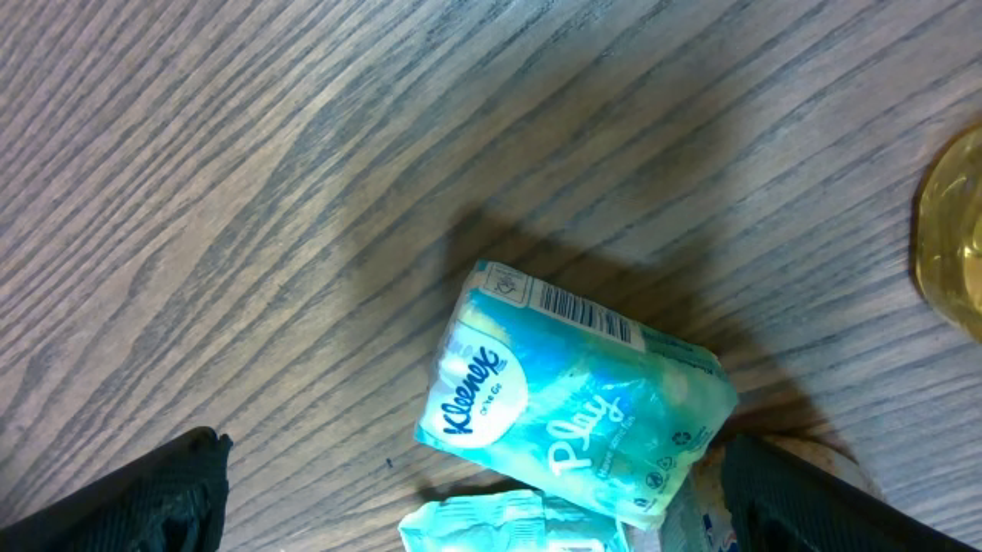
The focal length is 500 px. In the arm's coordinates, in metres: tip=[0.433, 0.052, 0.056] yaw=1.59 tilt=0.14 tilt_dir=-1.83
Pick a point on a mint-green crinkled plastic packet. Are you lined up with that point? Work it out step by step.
Mint-green crinkled plastic packet: pixel (577, 400)
Spot straight below the gripper: (504, 360)
Error right in the image ~ 0.019 m
Error up in the image ~ -0.010 m
Image right, in the arm's axes = (cos(yaw), sin(yaw)) = (cos(1.59), sin(1.59)) = (-0.019, 1.000)
Image up, in the arm's axes = (-sin(yaw), cos(yaw)) = (-1.000, -0.019)
Move = error right * image right + error up * image up = 0.019 * (-0.019, 1.000) + (-0.010) * (-1.000, -0.019) = (0.010, 0.019) m
New position = tip + move = (0.433, 0.052) + (0.010, 0.019) = (0.443, 0.071) m
Distance to move = sqrt(0.010**2 + 0.019**2) = 0.021 m
Lined up (within 0.02 m)? 0.021 >= 0.02, so no
